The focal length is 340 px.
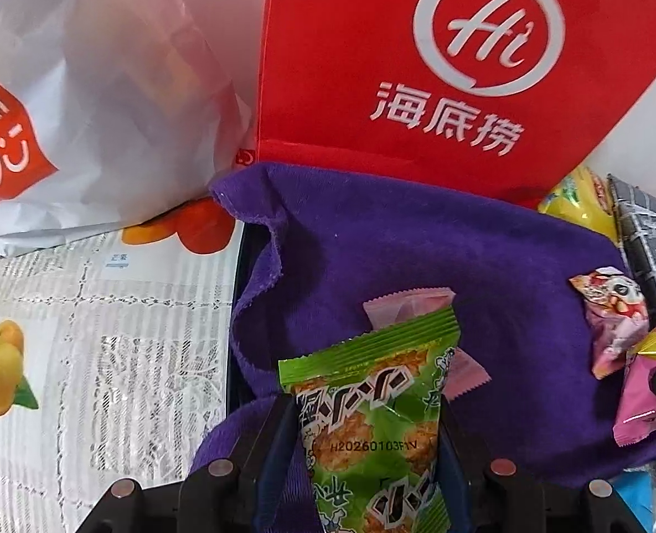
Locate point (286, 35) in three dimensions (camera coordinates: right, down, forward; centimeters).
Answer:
(-2.4, -11.8, 14.3)

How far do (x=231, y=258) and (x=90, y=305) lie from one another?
3.86 inches

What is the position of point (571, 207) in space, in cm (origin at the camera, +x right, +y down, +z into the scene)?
(21.8, -6.3, 25.1)

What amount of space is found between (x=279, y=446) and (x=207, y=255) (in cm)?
15.0

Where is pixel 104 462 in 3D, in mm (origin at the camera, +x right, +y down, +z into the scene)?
(-123, 96, 129)

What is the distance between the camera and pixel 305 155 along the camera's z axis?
210 mm

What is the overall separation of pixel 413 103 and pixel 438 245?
0.10 meters

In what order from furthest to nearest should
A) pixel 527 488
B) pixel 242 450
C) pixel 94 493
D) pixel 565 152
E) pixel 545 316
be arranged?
pixel 545 316 > pixel 565 152 > pixel 94 493 > pixel 242 450 > pixel 527 488

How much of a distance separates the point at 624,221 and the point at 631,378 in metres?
0.19

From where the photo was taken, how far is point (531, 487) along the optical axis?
0.05 metres

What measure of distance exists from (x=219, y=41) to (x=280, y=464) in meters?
0.29

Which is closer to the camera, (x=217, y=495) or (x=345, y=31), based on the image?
(x=217, y=495)

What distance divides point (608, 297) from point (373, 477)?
24.7 cm

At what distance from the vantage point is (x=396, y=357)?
0.10 m

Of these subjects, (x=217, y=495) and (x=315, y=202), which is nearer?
(x=217, y=495)

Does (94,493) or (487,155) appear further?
(487,155)

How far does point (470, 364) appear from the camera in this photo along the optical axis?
0.548 ft

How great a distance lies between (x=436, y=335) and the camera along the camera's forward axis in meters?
0.10

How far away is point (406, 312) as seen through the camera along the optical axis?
0.18 m

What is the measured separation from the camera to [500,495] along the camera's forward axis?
0.186 feet

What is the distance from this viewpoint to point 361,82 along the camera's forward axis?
0.17 meters

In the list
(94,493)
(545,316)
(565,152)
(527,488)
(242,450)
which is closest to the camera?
(527,488)

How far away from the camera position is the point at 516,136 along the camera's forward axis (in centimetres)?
18.4
